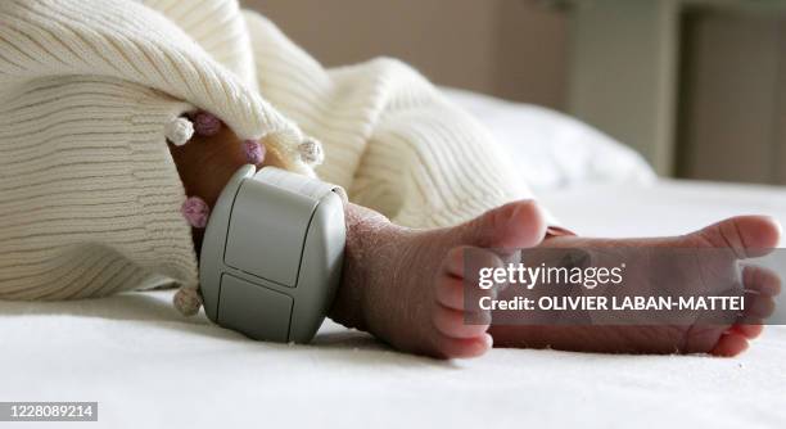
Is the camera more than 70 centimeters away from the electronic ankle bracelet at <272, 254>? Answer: no
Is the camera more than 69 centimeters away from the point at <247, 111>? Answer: no
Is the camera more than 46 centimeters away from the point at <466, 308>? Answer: no
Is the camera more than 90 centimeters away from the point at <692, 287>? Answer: no
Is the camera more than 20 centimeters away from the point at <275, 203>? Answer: yes
